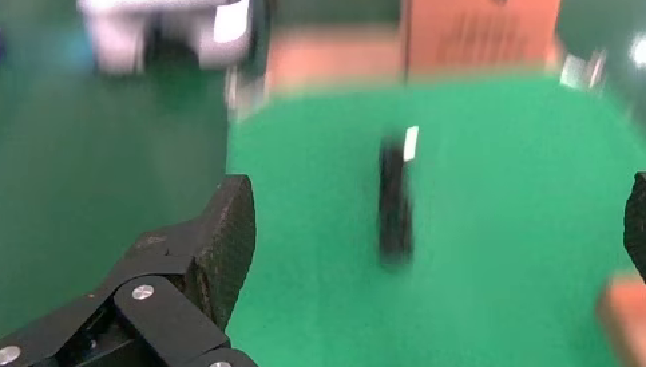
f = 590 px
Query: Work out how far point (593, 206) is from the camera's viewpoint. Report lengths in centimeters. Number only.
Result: 64.2
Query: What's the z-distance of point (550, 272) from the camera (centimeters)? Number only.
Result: 58.6
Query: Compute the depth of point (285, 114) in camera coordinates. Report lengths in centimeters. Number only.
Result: 79.3
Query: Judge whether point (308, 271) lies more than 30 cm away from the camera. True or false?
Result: True
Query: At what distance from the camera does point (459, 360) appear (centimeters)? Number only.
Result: 53.1
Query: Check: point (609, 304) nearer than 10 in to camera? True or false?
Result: False
